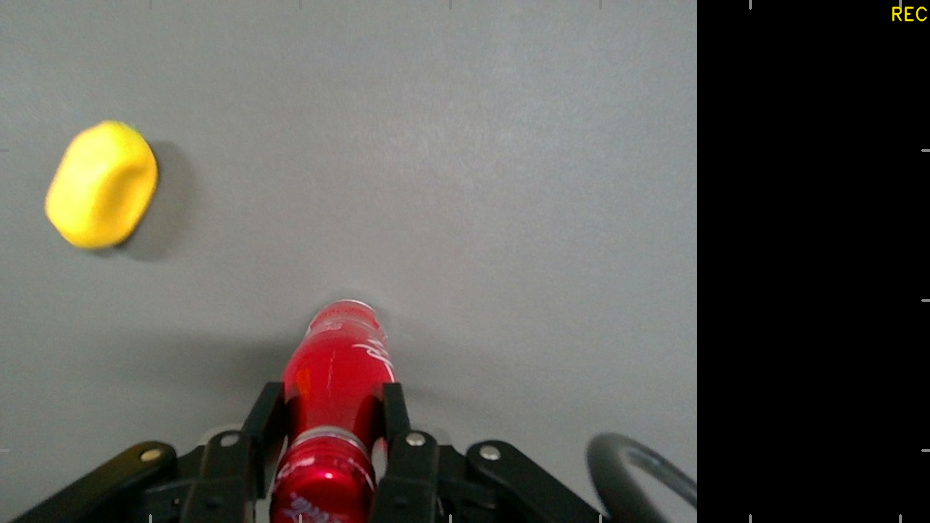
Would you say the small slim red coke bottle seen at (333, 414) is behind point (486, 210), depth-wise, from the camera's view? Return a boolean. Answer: False
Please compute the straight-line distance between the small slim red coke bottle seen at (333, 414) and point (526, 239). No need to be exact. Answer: 22 cm
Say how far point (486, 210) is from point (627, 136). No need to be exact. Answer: Approximately 11 cm.
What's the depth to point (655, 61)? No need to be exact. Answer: 28 cm, roughly.
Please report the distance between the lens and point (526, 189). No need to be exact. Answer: That's 29 cm.
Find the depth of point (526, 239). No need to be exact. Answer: Looks like 29 cm.
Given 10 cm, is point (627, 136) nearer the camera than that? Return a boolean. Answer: False
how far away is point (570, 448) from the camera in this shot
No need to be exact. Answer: 30 cm from the camera.
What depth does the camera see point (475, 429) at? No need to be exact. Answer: Approximately 30 cm.
